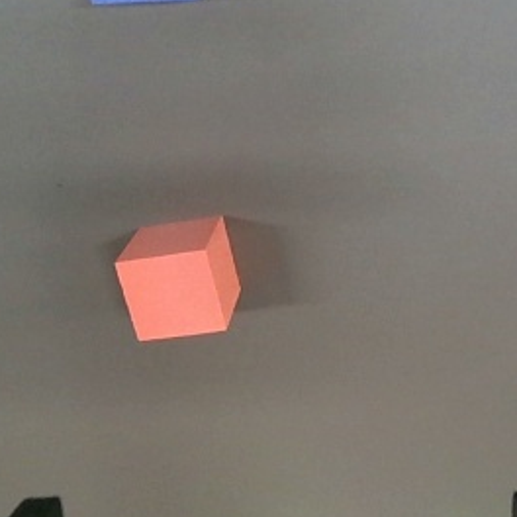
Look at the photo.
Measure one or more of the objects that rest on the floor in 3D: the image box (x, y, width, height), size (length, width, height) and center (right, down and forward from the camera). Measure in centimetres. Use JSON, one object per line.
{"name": "orange cube", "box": [116, 215, 125, 126], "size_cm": [7.1, 6.4, 6.1], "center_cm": [-4.8, 0.8, 53.0]}

